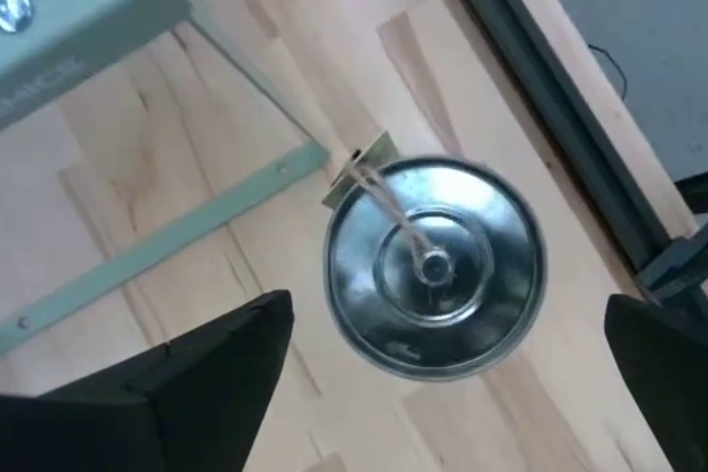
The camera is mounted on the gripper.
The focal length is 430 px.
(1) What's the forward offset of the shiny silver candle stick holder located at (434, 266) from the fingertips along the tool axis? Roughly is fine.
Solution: Around 3 cm to go.
